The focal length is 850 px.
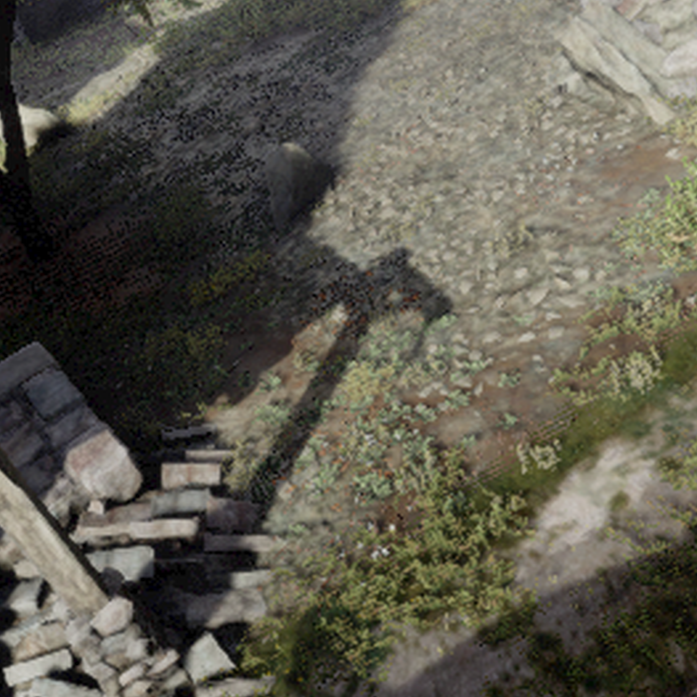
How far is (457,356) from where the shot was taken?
30.0 ft

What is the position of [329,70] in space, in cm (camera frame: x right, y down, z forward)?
(-40, -518, 1755)

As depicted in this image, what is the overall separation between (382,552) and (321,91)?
11.7 meters

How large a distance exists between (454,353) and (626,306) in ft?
5.75

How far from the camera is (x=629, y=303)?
8.67m

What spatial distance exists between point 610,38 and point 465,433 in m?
6.13

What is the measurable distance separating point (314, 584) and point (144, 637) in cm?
162

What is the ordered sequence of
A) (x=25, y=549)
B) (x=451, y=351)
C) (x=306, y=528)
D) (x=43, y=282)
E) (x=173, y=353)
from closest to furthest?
(x=25, y=549) < (x=306, y=528) < (x=451, y=351) < (x=173, y=353) < (x=43, y=282)

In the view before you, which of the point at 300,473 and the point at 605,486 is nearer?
the point at 605,486

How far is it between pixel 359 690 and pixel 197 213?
31.4ft

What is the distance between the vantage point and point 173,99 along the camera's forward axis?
820 inches

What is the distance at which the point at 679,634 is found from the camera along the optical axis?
5771 millimetres

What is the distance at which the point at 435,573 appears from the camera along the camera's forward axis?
6.96 meters

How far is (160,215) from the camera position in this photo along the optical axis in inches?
587

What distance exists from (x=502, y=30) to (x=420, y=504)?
1034cm

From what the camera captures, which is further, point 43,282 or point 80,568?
point 43,282

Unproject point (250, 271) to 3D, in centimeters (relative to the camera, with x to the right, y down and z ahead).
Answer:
(-137, -97, 1203)

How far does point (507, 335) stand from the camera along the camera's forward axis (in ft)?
29.9

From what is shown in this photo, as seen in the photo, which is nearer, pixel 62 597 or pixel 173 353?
pixel 62 597

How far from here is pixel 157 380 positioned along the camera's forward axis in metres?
11.1

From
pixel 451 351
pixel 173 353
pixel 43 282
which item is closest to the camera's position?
pixel 451 351

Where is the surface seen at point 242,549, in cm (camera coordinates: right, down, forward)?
(-103, 197, 795)

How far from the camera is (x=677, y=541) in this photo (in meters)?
6.10
